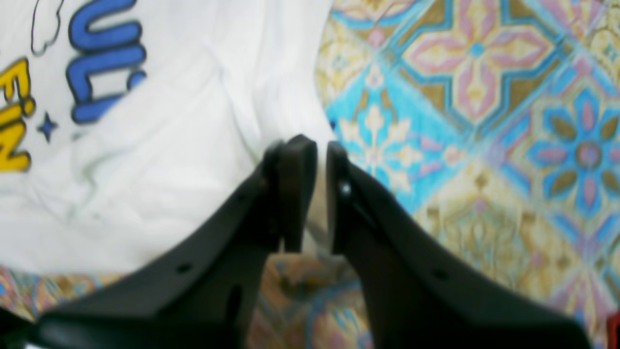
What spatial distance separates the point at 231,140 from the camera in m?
0.174

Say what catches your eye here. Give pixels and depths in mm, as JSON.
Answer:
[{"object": "T-shirt", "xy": [169, 170], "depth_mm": 181}]

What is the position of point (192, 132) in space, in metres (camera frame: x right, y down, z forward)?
(-0.079, -0.029, 0.179)

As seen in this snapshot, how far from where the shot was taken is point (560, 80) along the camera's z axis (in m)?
0.153

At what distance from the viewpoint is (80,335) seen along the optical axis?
38mm

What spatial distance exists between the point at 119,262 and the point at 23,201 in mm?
95

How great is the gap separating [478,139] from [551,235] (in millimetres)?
70

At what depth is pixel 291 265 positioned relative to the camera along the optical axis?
0.182 metres

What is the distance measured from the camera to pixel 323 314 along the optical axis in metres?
0.178

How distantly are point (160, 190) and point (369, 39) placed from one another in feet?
0.567

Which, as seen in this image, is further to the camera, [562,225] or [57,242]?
[57,242]

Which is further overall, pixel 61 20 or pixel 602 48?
pixel 61 20

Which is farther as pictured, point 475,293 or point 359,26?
point 359,26

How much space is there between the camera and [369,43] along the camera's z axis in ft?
0.568

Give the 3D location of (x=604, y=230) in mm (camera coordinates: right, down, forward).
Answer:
(170, 32, 150)

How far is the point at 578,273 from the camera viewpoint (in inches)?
5.99

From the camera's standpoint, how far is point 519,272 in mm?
157

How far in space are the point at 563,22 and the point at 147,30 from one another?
0.874ft
